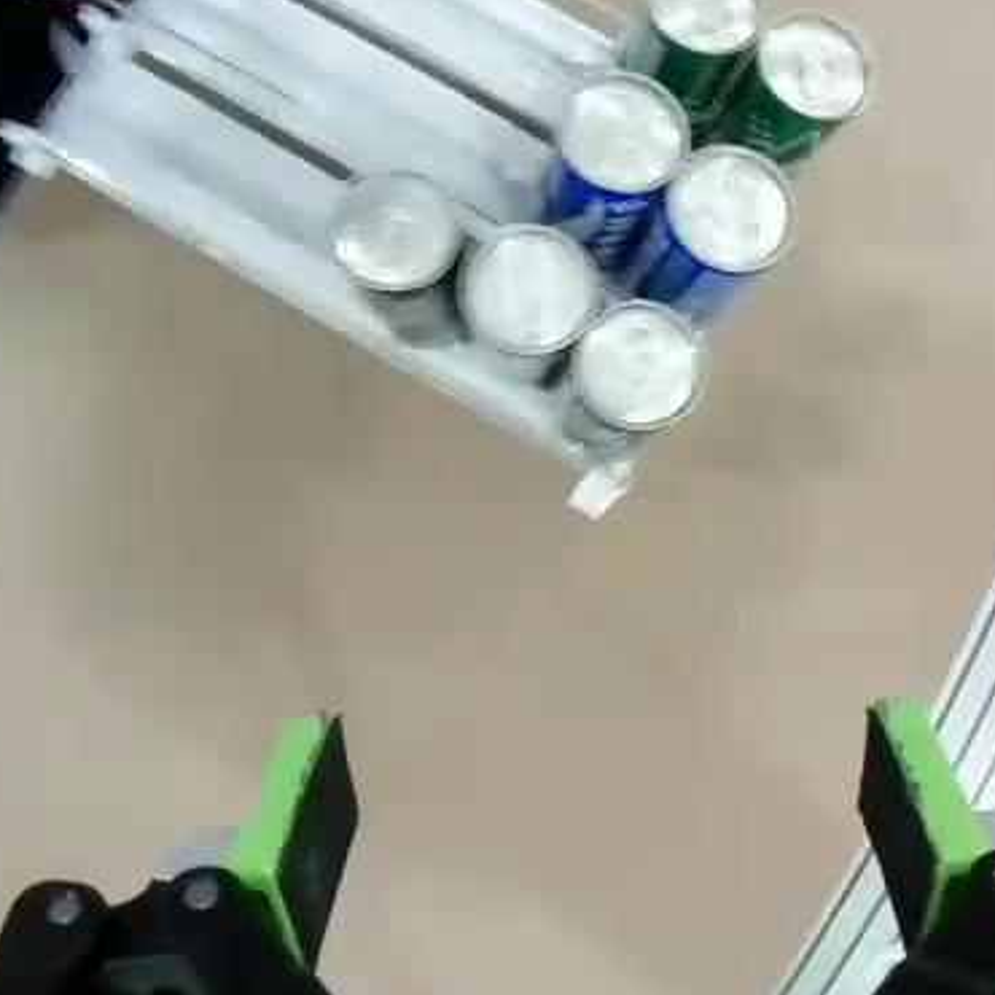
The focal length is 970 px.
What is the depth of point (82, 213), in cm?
47.1
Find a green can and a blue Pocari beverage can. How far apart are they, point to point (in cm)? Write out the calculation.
Green can: at (697, 25), depth ~ 37.9 cm
Blue Pocari beverage can: at (619, 154), depth ~ 36.8 cm
Offset across the image ~ 6.9 cm
Depth offset = 37.9 - 36.8 = 1.1 cm
Straight-line distance = sqrt(offset across the image**2 + depth offset**2) = sqrt(6.9**2 + 1.1**2) = 7.0 cm
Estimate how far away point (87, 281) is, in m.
0.469
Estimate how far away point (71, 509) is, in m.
0.459
